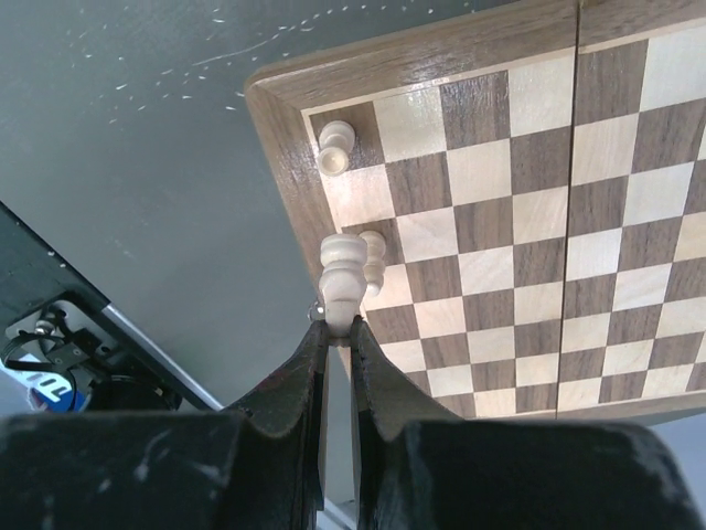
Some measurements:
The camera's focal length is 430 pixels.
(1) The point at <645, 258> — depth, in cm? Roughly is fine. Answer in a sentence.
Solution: Along the camera's viewing axis, the point at <645, 258> is 24 centimetres out.
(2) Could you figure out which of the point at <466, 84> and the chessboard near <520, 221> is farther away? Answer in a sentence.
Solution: Comparing how far the point at <466, 84> and the chessboard near <520, 221> are from the camera, the farther is the chessboard near <520, 221>.
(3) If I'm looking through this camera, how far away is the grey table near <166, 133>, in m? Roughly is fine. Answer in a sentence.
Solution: The camera is separated from the grey table near <166, 133> by 0.23 metres.
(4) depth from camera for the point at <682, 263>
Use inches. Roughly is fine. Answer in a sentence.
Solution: From where the picture was taken, the point at <682, 263> is about 9 inches away.
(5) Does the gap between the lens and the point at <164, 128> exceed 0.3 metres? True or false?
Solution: False.
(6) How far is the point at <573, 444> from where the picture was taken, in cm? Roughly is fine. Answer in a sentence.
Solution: The point at <573, 444> sits 3 centimetres from the camera.
